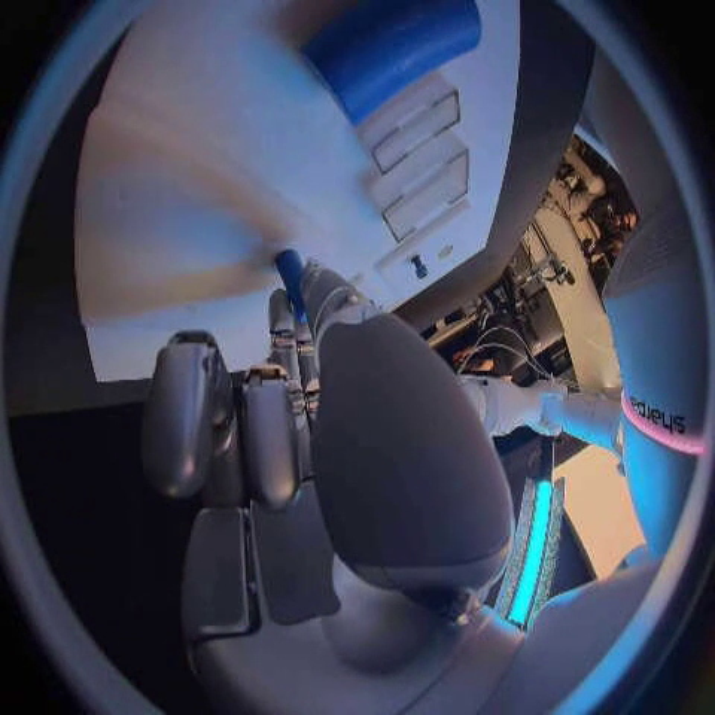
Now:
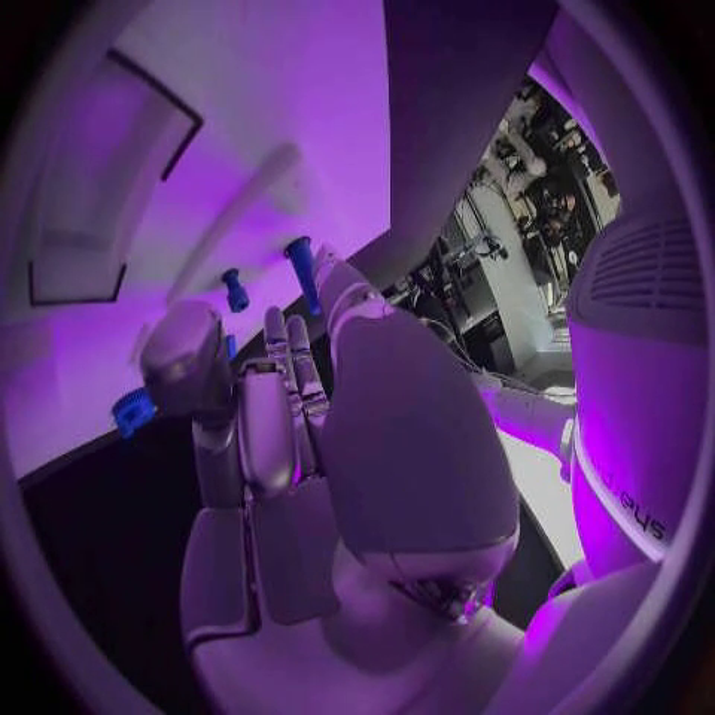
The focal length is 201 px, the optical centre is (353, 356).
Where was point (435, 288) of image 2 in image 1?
[508, 306]
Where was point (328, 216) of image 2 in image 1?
[462, 236]
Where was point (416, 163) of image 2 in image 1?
[506, 207]
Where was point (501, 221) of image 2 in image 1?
[566, 244]
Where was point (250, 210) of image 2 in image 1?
[443, 226]
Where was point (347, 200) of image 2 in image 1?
[473, 228]
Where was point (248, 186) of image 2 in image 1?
[446, 214]
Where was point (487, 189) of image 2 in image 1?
[551, 212]
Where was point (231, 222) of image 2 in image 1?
[435, 229]
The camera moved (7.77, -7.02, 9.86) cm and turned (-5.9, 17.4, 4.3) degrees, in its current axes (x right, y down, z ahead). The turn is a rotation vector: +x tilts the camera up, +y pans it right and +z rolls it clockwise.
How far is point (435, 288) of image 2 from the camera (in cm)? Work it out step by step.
Same point in image 1: (508, 306)
Lens distortion: too large to triangulate
Depth by eye ≈ 63.0 cm
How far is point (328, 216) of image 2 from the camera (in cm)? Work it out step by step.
Same point in image 1: (462, 236)
Lens distortion: too large to triangulate
Depth by eye ≈ 13.2 cm
